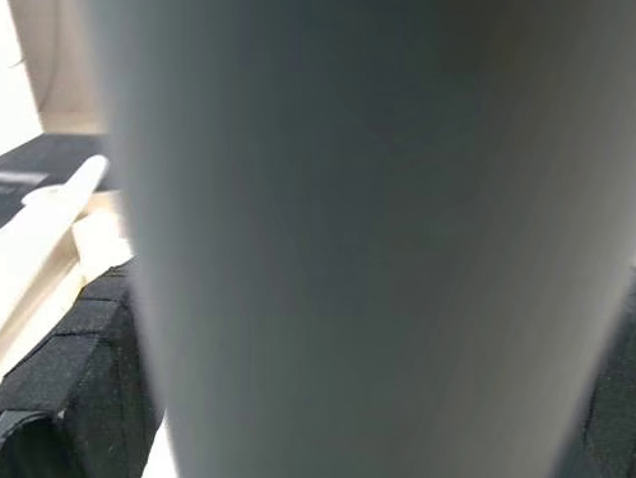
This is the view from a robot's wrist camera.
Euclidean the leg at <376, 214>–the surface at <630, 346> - 1.9 inches
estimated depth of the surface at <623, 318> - 2.8 inches
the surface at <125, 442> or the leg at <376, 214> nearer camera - the leg at <376, 214>
